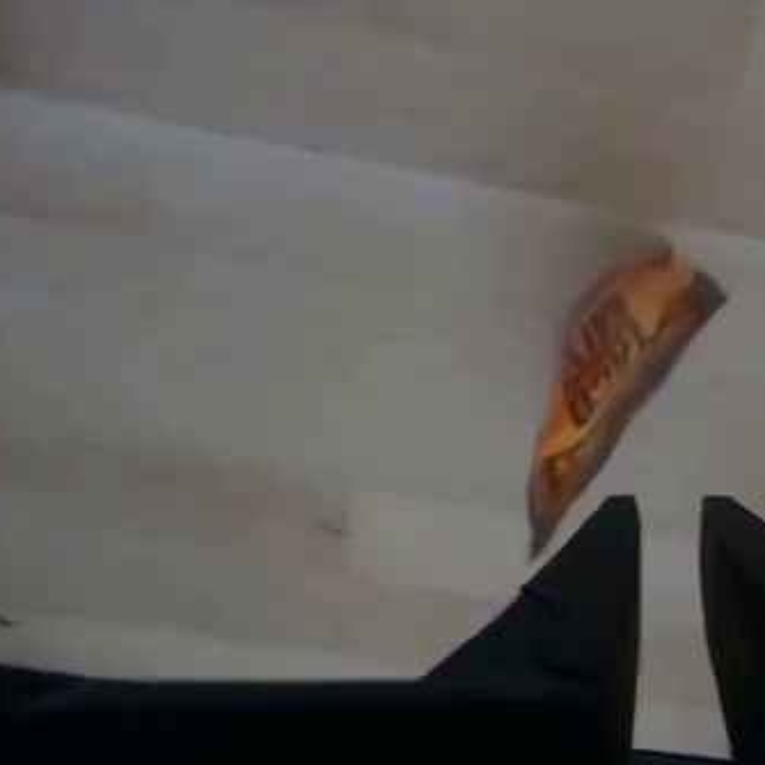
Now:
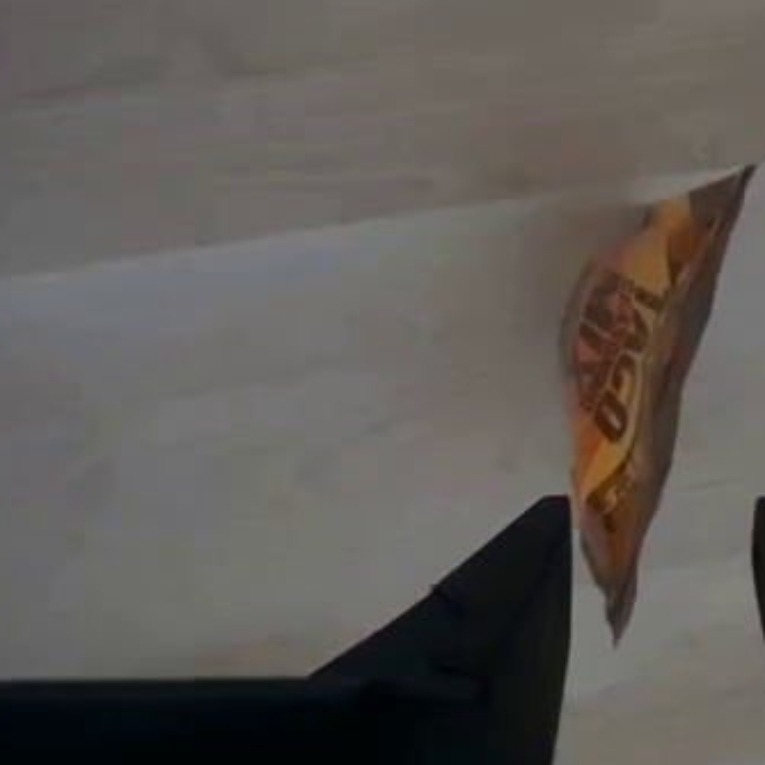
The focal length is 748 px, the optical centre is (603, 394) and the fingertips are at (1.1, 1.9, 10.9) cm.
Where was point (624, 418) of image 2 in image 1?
[589, 413]
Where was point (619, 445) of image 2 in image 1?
[579, 431]
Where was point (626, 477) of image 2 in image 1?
[576, 456]
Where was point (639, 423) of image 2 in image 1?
[597, 424]
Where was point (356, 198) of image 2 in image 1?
[444, 156]
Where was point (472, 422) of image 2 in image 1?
[474, 361]
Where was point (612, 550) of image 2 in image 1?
[549, 503]
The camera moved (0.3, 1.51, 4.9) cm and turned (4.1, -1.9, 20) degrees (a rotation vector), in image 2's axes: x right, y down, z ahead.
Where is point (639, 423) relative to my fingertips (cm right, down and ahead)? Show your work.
Same point in image 1: (597, 424)
Lens distortion: small
With the camera's turn undone = (597, 424) rotated by (-4.1, 1.9, -20) degrees = (641, 473)
Disparity in y = 473 − 423 = 50 px
Pixels from centre = 473 − 394 = 79 px
Depth = (focal length × move down − pixels from centre × move ahead) ÷ disparity = (748 × 1.51 − 79 × 4.9) ÷ 50 = (1129.48 − 387.1) ÷ 50 = 742.38 ÷ 50 = 14.8 cm
Right of the camera = (x − centre x) × depth ÷ focal length = (639 − 603) × 14.8 ÷ 748 = 0.7 cm
Down from the camera = (y − centre y) × depth ÷ focal length = (423 − 394) × 14.8 ÷ 748 = 0.6 cm
Offset = (right, down, depth) − fingertips = (0.7, 0.6, 14.8) − (1.1, 1.9, 10.9) = (-0.4, -1.3, 3.9) cm
Would the fingertips close on that exact spot? no
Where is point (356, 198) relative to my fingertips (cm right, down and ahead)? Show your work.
Same point in image 1: (444, 156)
Lens distortion: small
With the camera's turn undone = (444, 156) rotated by (-4.1, 1.9, -20) degrees = (411, 277)
Disparity in y = 277 − 198 = 79 px
Pixels from centre = 277 − 394 = -117 px
Depth = (focal length × move down − pixels from centre × move ahead) ÷ disparity = (748 × 1.51 − (-117) × 4.9) ÷ 79 = (1129.48 − (-573.3)) ÷ 79 = 1702.78 ÷ 79 = 21.6 cm
Right of the camera = (x − centre x) × depth ÷ focal length = (356 − 603) × 21.6 ÷ 748 = -7.1 cm
Down from the camera = (y − centre y) × depth ÷ focal length = (198 − 394) × 21.6 ÷ 748 = -5.7 cm
Offset = (right, down, depth) − fingertips = (-7.1, -5.7, 21.6) − (1.1, 1.9, 10.9) = (-8.2, -7.6, 10.7) cm
Would the fingertips close on that exact spot? no
